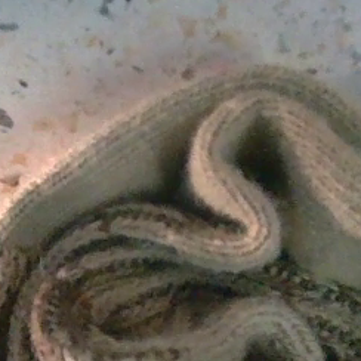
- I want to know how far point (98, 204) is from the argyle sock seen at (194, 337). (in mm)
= 19
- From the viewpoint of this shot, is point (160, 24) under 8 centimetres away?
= Yes.
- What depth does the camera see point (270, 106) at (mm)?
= 64
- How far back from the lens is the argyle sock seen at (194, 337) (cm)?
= 6.2
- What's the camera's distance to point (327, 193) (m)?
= 0.064
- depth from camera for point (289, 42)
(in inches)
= 2.5
